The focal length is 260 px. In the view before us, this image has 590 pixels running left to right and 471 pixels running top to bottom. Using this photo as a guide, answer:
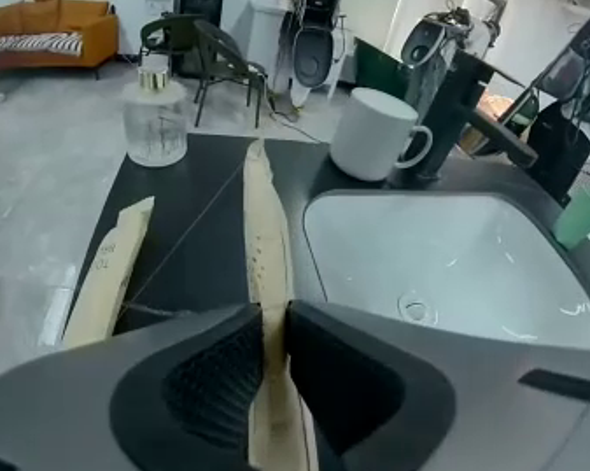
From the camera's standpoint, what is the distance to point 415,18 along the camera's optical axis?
2.407 metres

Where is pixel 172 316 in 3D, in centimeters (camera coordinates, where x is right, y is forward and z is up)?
(-8.3, 17.3, -5.9)

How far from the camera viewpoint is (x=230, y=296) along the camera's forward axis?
0.640 ft

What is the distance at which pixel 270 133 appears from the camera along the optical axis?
1.752m

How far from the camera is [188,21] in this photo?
1.381 m

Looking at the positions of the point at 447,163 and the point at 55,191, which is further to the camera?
the point at 55,191

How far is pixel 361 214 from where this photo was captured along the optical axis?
0.296 meters

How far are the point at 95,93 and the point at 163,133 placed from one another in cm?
217.5

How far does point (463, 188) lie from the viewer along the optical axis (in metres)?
0.388

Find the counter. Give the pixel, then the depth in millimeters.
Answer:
[174,242], 205 millimeters

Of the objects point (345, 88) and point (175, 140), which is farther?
point (345, 88)

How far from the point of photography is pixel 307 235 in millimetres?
253

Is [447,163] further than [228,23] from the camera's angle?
No

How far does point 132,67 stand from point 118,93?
0.655m

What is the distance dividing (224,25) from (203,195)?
2.794 m

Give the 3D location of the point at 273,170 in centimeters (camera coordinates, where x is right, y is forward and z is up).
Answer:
(-2.4, 29.4, 7.4)

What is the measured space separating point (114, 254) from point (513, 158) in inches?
14.60

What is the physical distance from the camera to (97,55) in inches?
61.89
